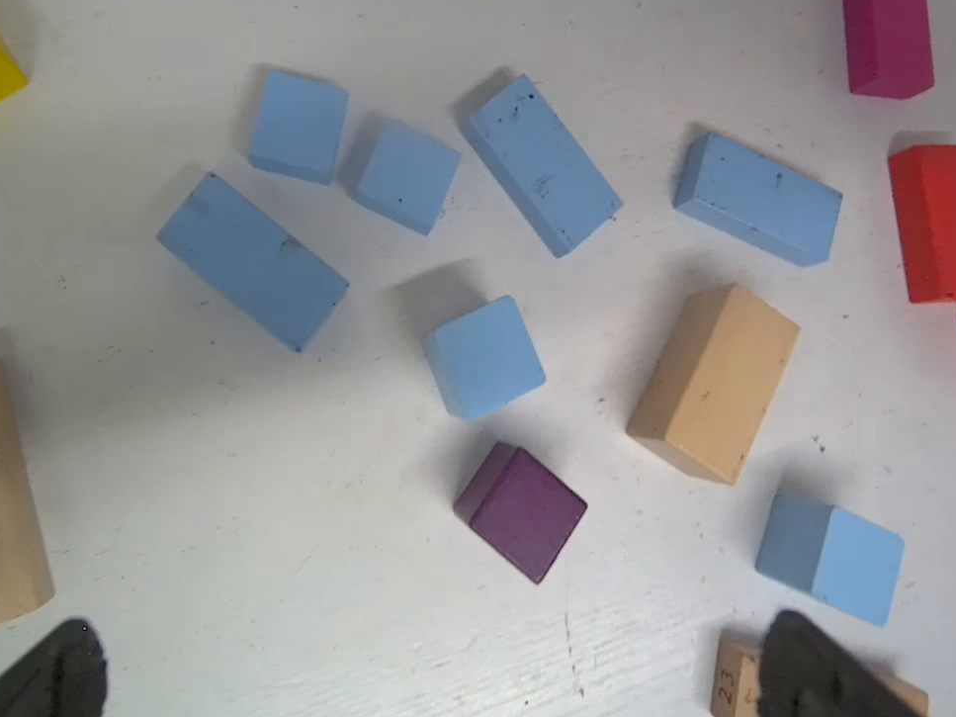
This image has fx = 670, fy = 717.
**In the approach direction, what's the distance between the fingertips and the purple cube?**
95 millimeters

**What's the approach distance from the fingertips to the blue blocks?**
174 millimeters

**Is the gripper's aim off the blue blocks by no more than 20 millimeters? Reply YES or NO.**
NO

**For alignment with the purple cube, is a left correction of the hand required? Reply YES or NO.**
NO

